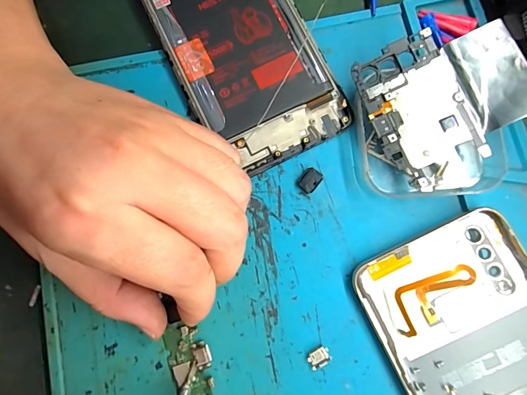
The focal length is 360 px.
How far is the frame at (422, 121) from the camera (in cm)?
17.0
